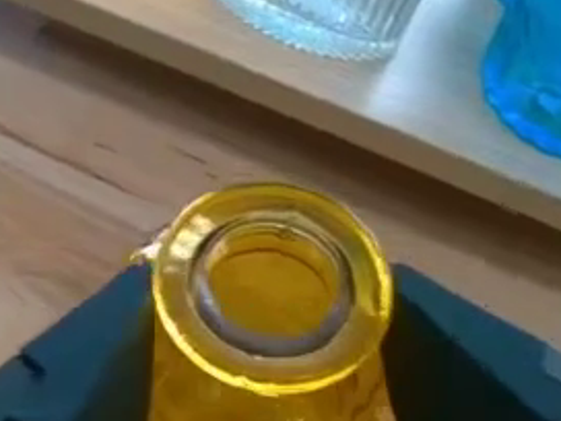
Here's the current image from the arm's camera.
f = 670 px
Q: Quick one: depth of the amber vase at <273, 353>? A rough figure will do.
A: 9 centimeters
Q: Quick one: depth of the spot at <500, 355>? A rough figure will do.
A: 8 centimeters
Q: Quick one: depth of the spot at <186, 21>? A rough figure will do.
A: 21 centimeters
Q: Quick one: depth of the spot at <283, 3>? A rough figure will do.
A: 21 centimeters
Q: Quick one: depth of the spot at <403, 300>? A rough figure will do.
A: 10 centimeters
